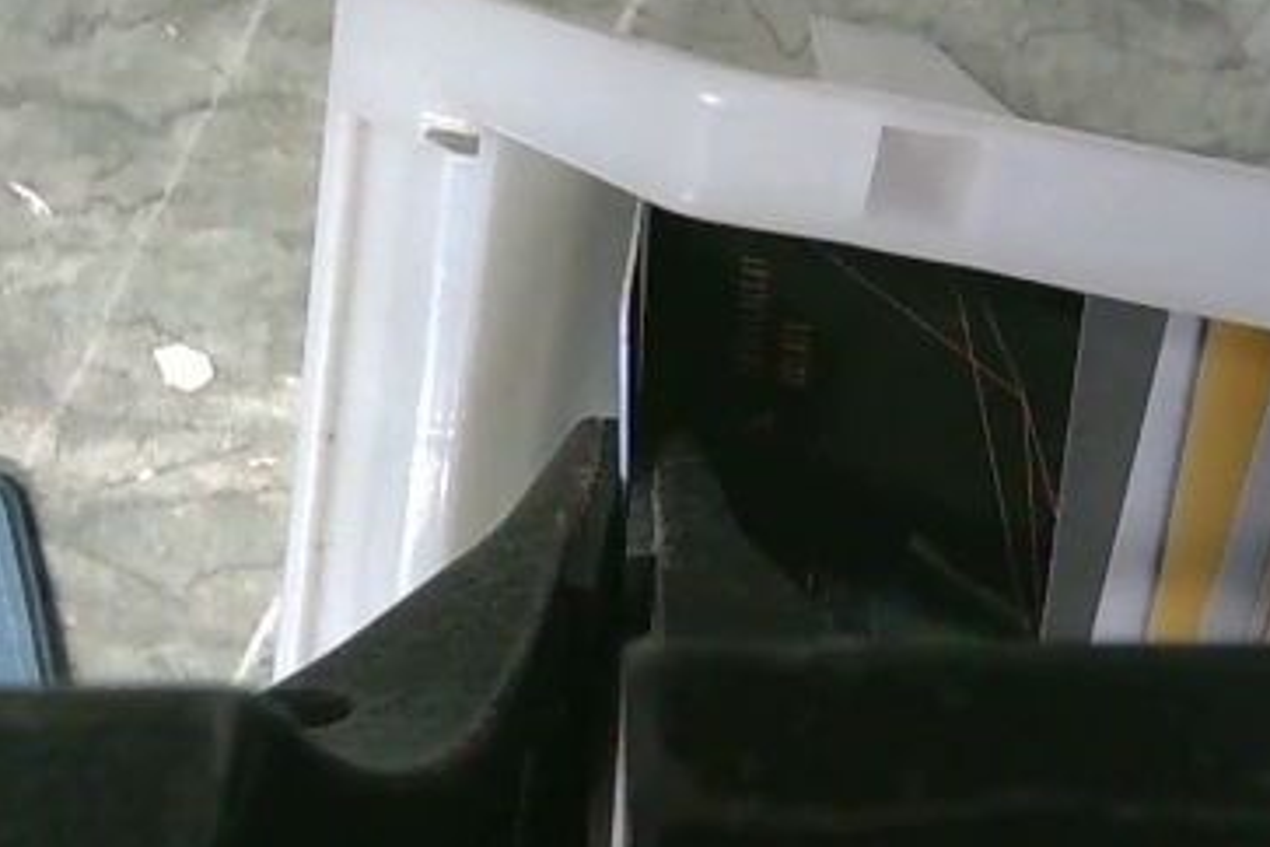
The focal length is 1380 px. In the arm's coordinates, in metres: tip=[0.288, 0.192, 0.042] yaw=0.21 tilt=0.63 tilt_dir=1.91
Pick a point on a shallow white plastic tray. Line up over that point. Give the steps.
Shallow white plastic tray: at (467, 309)
Where the gripper would land: (671, 411)
Error right in the image ≈ -0.020 m
Error up in the image ≈ 0.016 m
Image right, in the arm's axes = (cos(yaw), sin(yaw)) = (cos(0.21), sin(0.21)) = (0.978, 0.208)
Image up, in the arm's axes = (-sin(yaw), cos(yaw)) = (-0.208, 0.978)
Move = error right × image right + error up × image up = -0.020 × (0.978, 0.208) + 0.016 × (-0.208, 0.978) = (-0.023, 0.011) m
New position = tip + move = (0.288, 0.192) + (-0.023, 0.011) = (0.265, 0.203) m
Distance to move = √((-0.023)² + 0.011²) = 0.025 m
Lined up to begin with (within 0.02 m)? 0.025 ≥ 0.02, so no
